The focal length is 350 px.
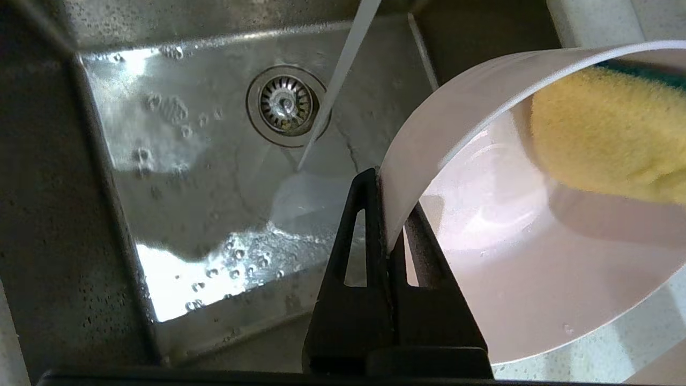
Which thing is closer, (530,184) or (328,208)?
(530,184)

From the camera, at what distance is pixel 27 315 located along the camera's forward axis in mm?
214

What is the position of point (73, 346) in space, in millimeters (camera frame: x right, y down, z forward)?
(-199, 110, 254)

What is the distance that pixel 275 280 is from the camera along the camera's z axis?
1.471 ft

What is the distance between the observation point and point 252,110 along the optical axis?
1.560 ft

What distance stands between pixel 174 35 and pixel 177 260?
11.41 inches

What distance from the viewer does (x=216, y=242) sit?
0.44m

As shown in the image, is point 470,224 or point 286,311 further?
point 286,311

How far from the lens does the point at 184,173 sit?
0.44m

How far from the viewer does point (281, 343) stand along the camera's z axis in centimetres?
38.4

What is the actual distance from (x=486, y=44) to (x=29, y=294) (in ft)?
1.68

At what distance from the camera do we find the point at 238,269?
0.44 metres

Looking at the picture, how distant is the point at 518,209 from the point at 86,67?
19.71 inches

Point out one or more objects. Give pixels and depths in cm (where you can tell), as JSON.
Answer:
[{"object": "drain strainer", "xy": [285, 104], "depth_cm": 48.9}, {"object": "bowl", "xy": [536, 257], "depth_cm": 17.8}, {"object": "yellow foam", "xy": [605, 134]}]

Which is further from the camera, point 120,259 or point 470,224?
point 120,259

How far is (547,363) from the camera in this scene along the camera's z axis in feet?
1.02

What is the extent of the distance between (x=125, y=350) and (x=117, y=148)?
23.5cm

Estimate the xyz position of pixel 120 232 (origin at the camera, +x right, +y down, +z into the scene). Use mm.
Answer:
(-266, 42, 411)
